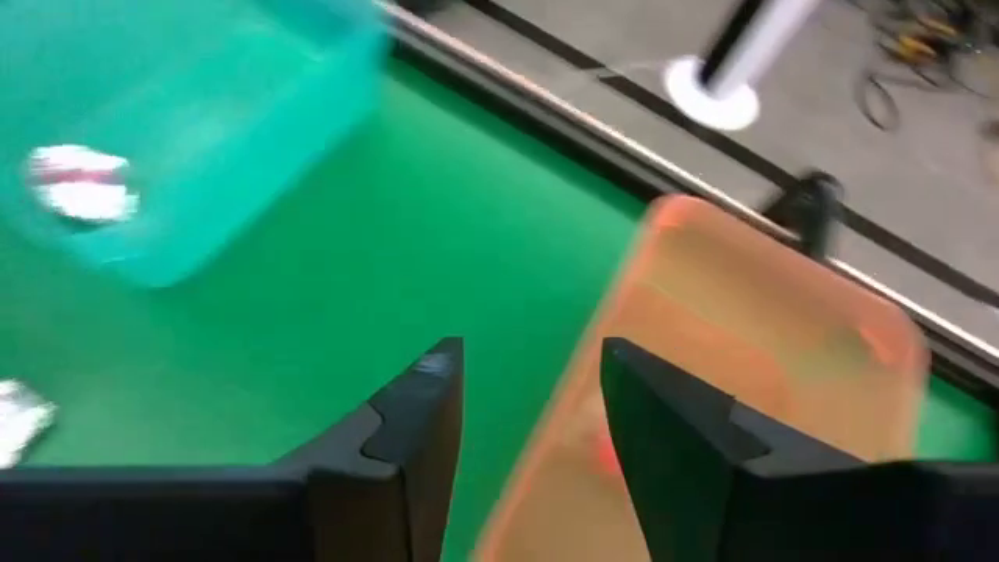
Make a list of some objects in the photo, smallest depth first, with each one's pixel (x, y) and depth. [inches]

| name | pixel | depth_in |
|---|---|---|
| silver foil packet | [80, 183] | 9.8 |
| orange plastic bin | [715, 297] | 10.6 |
| teal plastic bin | [217, 108] | 11.5 |
| black clamp | [810, 208] | 11.7 |
| white round base pole | [715, 91] | 60.4 |

